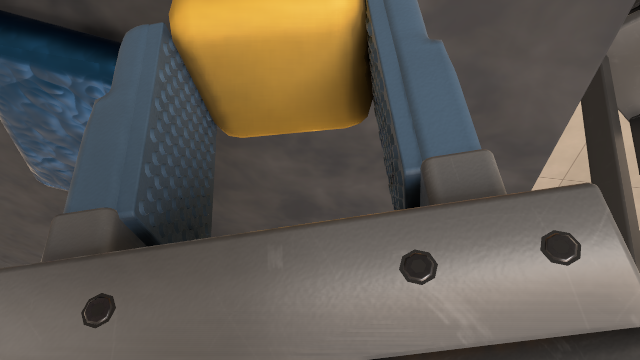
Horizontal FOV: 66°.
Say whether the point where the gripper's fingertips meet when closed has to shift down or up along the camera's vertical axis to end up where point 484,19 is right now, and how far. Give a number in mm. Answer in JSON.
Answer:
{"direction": "up", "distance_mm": 45}

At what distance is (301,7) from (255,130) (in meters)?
0.040

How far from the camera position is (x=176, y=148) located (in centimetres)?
10.8

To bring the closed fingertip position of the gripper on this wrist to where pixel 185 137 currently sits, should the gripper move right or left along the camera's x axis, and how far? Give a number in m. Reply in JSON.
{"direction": "left", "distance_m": 0.021}

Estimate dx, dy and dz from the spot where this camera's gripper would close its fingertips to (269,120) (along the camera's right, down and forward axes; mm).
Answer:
(-3, 14, 2)

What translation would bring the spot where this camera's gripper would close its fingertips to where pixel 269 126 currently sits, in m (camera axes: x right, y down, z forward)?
(-0.003, 0.016, 0.004)

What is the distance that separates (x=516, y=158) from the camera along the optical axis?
31.4cm

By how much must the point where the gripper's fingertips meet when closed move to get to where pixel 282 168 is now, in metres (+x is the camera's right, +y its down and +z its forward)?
(-0.018, 0.021, 0.246)

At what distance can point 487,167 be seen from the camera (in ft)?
0.251

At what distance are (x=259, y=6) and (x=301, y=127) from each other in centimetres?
3.7

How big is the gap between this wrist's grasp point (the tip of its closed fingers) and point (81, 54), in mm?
190

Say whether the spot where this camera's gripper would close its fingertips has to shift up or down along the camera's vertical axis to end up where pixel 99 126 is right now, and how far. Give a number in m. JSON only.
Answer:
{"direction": "down", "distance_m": 0.019}

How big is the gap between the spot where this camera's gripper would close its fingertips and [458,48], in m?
0.150

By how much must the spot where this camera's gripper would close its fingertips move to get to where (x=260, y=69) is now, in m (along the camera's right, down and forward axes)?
(-0.004, 0.004, -0.013)

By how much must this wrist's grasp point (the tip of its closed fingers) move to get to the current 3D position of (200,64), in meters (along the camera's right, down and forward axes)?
(-0.017, 0.003, -0.013)

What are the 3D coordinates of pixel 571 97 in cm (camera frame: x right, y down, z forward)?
(13.3, -4.4, 26.3)

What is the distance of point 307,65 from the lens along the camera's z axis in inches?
4.48

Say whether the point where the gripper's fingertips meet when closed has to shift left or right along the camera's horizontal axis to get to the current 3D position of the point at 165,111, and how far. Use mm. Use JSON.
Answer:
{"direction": "left", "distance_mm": 23}

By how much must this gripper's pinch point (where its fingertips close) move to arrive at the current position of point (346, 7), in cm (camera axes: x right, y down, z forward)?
(1.6, -0.6, -2.4)

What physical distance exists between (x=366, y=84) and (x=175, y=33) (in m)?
0.046
